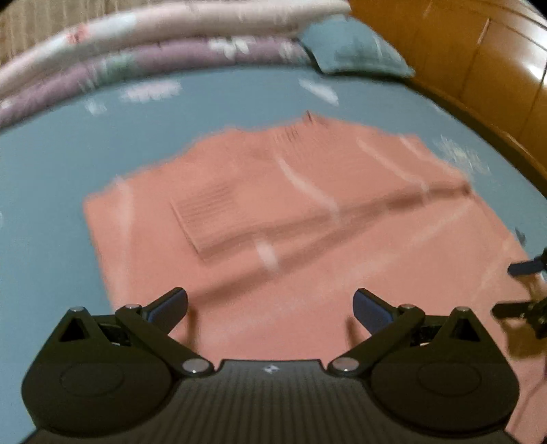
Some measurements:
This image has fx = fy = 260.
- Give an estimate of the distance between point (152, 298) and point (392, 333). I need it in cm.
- Approximately 14.1 cm
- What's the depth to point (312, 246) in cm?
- Approximately 20.6 cm
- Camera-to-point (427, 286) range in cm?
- Approximately 19.3 cm
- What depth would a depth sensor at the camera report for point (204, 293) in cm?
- Approximately 16.4 cm
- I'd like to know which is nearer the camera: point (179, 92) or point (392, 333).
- Point (392, 333)
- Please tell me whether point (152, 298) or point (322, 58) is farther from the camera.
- Point (322, 58)
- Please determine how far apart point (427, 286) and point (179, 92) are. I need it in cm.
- Approximately 54.2 cm
